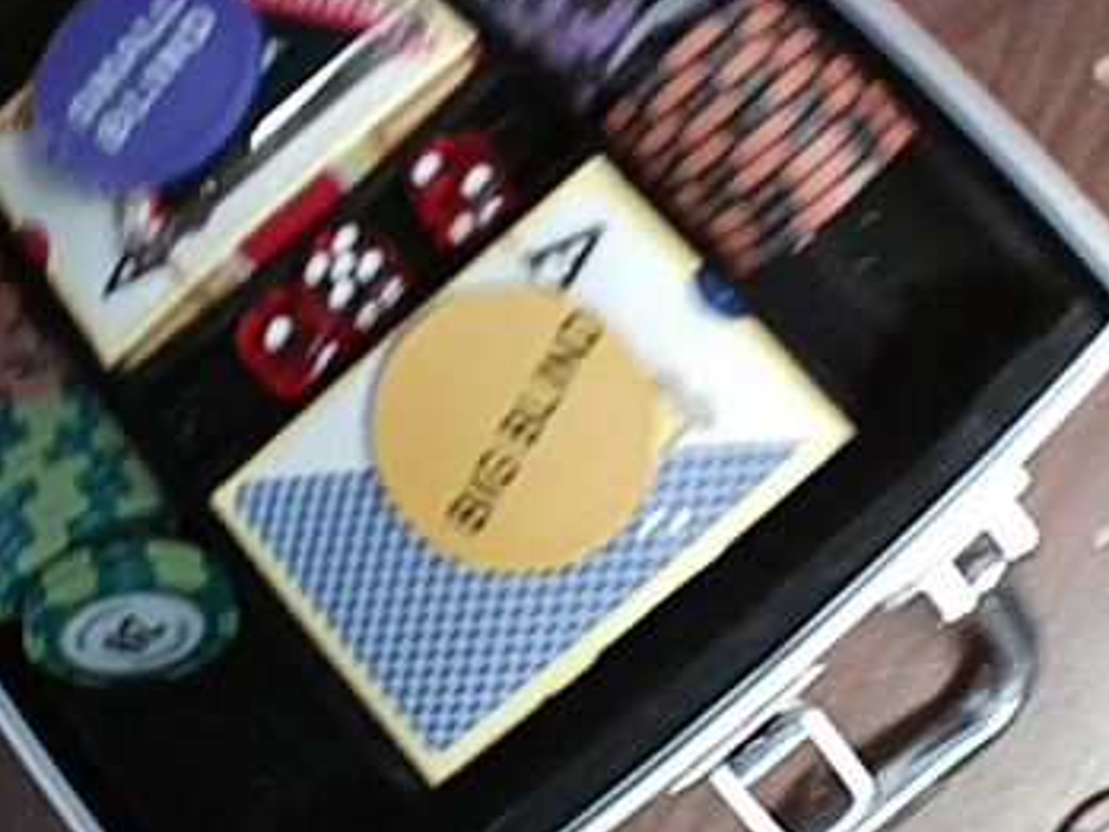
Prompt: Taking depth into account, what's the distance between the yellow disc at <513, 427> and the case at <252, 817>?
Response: The actual distance between the yellow disc at <513, 427> and the case at <252, 817> is close to 91 millimetres.

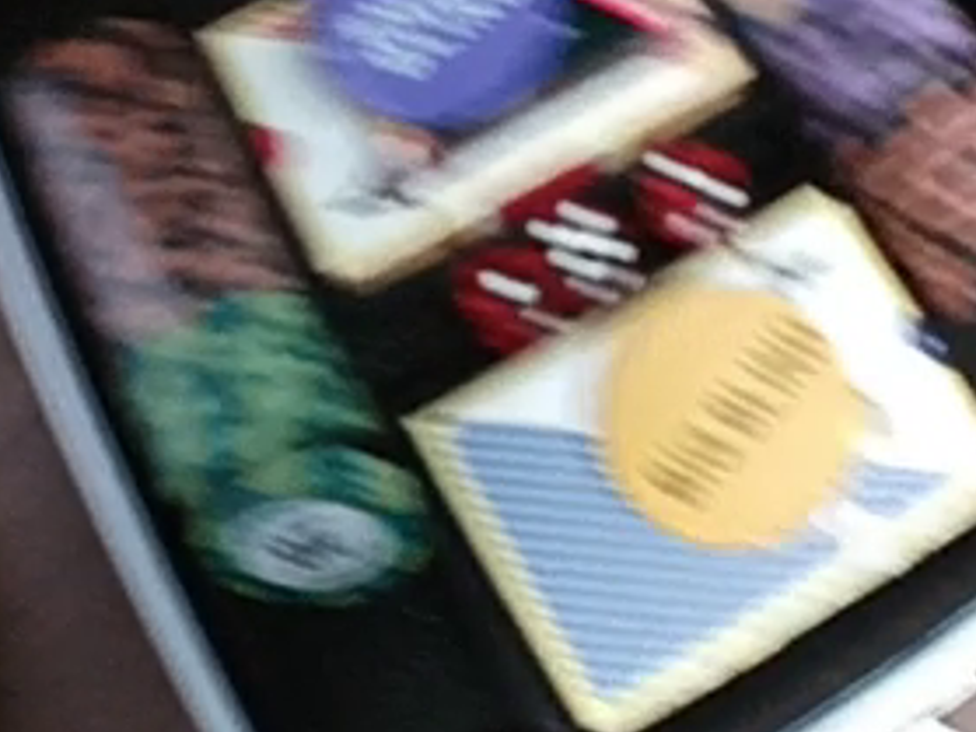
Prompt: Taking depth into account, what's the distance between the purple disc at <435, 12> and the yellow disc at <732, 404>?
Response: The actual distance between the purple disc at <435, 12> and the yellow disc at <732, 404> is close to 94 millimetres.

